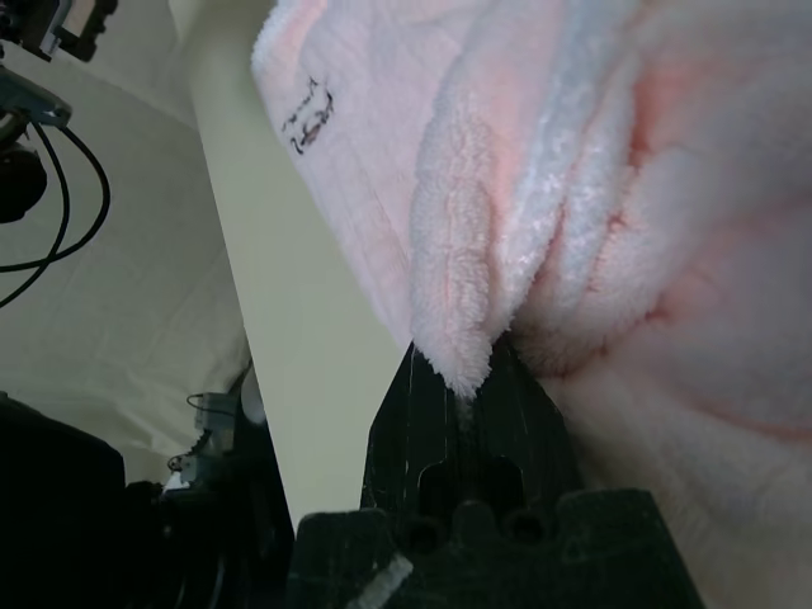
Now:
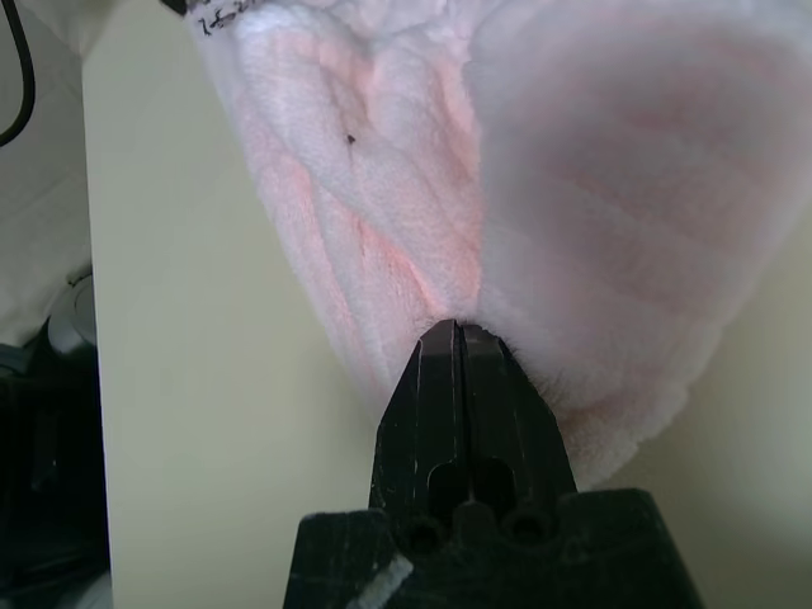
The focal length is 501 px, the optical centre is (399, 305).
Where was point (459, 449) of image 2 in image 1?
on the gripper
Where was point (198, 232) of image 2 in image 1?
[328, 379]
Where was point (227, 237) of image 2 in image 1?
[353, 384]
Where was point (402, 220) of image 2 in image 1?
hidden
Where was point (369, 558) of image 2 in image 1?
on the gripper
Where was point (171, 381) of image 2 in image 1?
hidden
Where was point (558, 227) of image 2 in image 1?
[690, 392]
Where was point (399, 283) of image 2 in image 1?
hidden
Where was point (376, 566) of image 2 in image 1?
on the gripper
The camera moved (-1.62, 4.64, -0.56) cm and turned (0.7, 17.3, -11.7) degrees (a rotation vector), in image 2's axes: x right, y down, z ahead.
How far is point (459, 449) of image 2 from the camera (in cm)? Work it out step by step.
In image 1: it moves with the camera, so can't triangulate
Estimated depth ≈ 8.2 cm
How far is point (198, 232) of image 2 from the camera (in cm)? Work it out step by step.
In image 1: (328, 379)
Lens distortion: small
Without the rotation = (328, 379) rotated by (-0.7, -17.3, 11.7) degrees = (146, 359)
Parallax in y = 359 - 232 = 127 px
Pixels from centre = 359 - 305 = 54 px
Depth = (focal length × move down - pixels from centre × move ahead) / parallax = (501 × 4.64 - 54 × (-0.56)) / 127 = (2324.64 - (-30.24)) / 127 = 2354.88 / 127 = 18.5 cm
